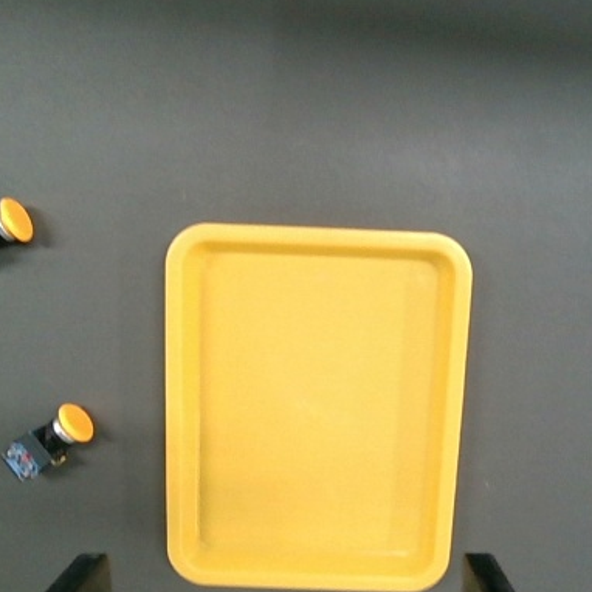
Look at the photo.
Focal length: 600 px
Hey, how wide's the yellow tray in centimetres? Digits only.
26.6
